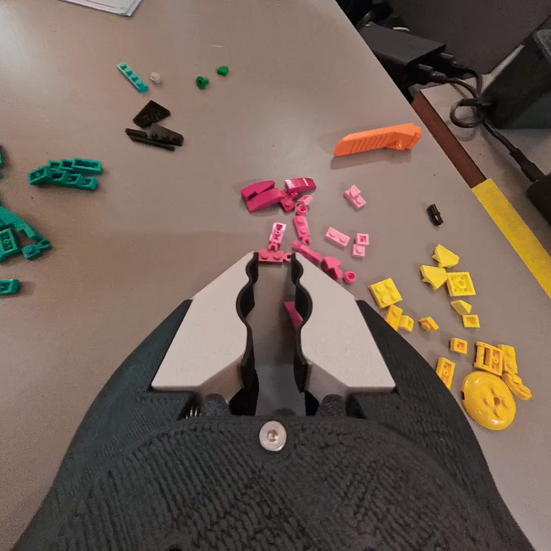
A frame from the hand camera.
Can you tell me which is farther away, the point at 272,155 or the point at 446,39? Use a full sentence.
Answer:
Looking at the point at 272,155 and the point at 446,39, the one further back is the point at 446,39.
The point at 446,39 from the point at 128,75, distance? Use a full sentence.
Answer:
The estimated distance from the point at 128,75 to the point at 446,39 is 33 centimeters.
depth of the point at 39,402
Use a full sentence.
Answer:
Measured from the camera, the point at 39,402 is 12 centimeters away.
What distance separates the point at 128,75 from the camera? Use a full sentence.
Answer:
From where the picture was taken, the point at 128,75 is about 19 centimeters away.
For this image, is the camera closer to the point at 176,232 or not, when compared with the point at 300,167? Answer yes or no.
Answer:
Yes.
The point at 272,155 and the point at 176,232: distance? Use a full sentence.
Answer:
The point at 176,232 lies at a distance from the point at 272,155 of about 10 centimeters.
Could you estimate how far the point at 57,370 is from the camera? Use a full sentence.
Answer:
The point at 57,370 is at a depth of 13 centimeters.
